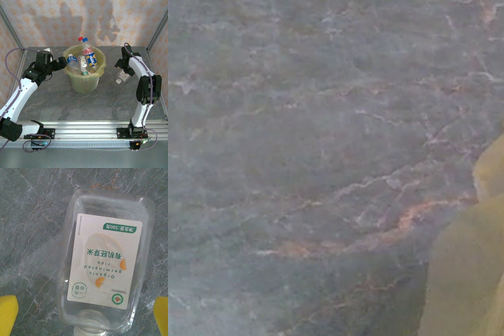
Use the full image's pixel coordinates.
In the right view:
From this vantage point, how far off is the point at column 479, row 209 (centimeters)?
about 15.6 centimeters
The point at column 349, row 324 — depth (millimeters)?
about 373 millimeters
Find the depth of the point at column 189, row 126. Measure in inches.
about 15.6 inches
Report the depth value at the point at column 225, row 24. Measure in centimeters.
about 43.2 centimeters
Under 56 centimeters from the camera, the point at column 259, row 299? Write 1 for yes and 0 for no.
1
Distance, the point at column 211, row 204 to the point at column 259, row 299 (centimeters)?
about 6.3 centimeters
